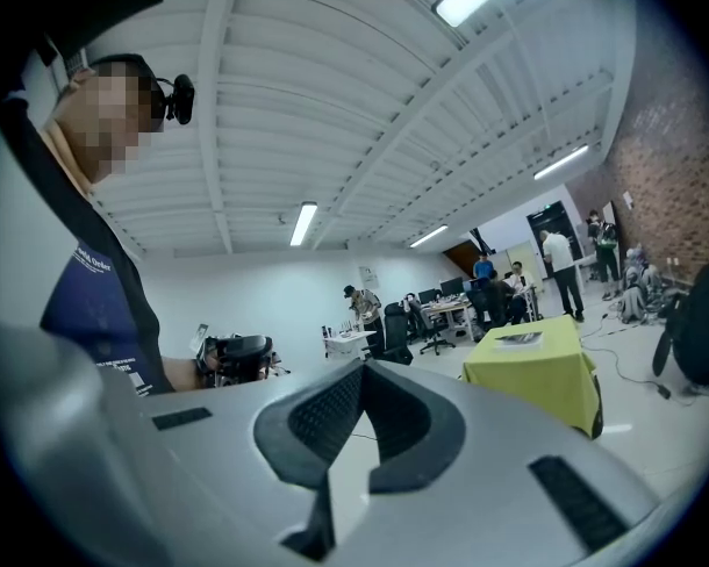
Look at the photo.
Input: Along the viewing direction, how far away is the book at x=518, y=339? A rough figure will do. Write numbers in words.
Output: two feet
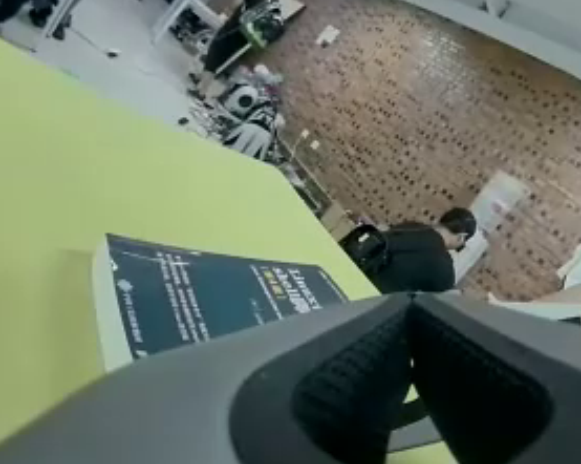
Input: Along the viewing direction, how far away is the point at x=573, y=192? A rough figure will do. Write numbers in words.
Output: six feet
